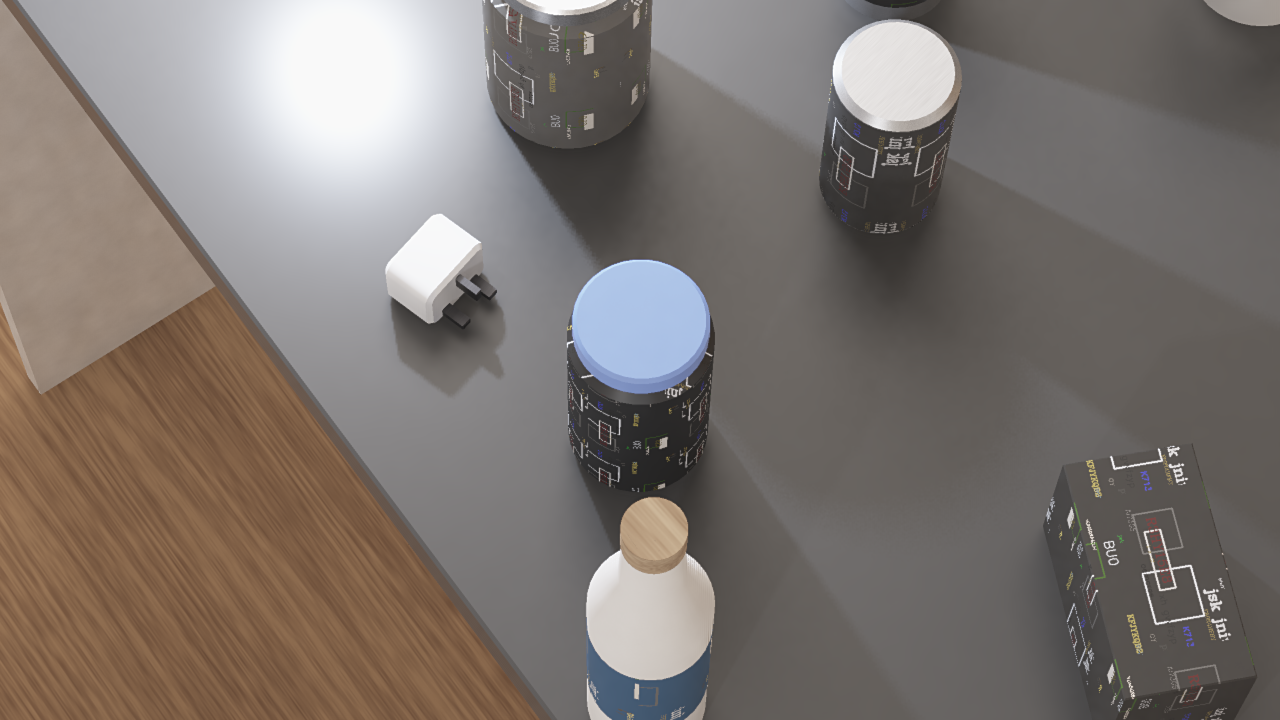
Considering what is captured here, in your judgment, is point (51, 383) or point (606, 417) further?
point (51, 383)

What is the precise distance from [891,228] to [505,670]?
31.6cm

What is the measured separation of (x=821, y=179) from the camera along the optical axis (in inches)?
69.94

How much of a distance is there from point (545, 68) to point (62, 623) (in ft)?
3.544

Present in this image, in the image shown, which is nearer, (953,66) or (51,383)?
(953,66)

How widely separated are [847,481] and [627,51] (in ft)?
0.827

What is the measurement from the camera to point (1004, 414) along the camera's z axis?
5.696ft

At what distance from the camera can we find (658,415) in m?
1.622

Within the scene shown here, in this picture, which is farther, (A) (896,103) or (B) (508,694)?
(B) (508,694)

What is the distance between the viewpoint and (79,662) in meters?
2.632

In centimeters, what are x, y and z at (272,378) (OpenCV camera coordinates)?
(-30.5, 1.5, 273.9)

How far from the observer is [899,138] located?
1.678 m

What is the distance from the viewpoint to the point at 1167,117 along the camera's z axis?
1813 millimetres

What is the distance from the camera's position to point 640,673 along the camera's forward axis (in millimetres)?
1543

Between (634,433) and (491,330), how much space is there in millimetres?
146

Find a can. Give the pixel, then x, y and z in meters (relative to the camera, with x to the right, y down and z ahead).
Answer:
(889, 125), at (0.126, -0.119, 1.671)

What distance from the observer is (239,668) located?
2.632 meters

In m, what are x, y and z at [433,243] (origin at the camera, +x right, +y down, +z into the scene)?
(-0.109, -0.061, 1.736)

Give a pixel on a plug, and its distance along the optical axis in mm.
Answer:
[438,272], 1729 mm
